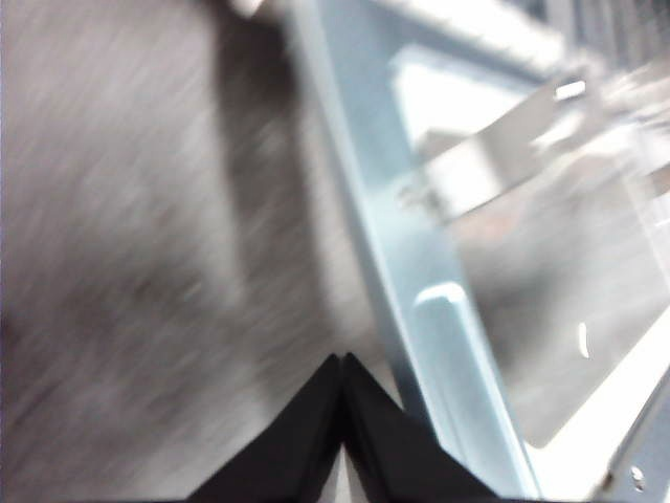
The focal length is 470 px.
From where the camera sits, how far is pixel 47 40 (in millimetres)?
114

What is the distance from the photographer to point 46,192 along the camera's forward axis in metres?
0.110

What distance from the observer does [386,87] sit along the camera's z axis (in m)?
0.174

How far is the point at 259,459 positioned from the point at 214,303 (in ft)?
0.223

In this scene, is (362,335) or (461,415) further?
(362,335)

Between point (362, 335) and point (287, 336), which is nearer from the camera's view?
point (287, 336)

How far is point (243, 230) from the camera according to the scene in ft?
0.486

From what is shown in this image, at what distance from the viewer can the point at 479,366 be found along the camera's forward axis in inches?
5.98

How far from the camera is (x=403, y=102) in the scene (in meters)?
0.198

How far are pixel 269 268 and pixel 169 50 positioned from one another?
70 mm

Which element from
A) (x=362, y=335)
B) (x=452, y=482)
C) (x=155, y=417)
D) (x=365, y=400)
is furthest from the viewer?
(x=362, y=335)

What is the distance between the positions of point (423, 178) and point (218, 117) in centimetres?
9.2

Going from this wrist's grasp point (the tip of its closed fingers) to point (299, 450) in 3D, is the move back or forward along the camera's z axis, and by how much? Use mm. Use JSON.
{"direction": "back", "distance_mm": 45}

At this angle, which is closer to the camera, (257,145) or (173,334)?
(173,334)

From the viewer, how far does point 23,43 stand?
11.0 cm

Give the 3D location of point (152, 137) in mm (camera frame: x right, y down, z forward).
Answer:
(-52, -31, 131)

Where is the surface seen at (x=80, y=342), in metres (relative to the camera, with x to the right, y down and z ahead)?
(-0.061, 0.021, 0.111)

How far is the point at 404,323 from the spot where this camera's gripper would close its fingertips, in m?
0.023

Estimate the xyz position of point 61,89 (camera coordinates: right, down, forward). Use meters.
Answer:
(-0.068, -0.039, 0.115)

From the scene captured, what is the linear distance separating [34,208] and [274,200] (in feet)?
0.227

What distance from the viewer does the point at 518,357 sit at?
0.248 metres

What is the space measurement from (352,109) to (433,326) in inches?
2.80

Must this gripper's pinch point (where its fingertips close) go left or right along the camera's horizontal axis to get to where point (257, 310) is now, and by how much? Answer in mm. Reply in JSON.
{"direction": "left", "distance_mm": 28}

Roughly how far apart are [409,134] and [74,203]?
125 millimetres

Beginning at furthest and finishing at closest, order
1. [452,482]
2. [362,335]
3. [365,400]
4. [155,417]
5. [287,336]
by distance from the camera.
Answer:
1. [362,335]
2. [287,336]
3. [155,417]
4. [365,400]
5. [452,482]

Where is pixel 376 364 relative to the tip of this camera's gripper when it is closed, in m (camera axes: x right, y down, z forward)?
(0.012, 0.014, 0.061)

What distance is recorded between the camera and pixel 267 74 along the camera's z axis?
0.163 metres
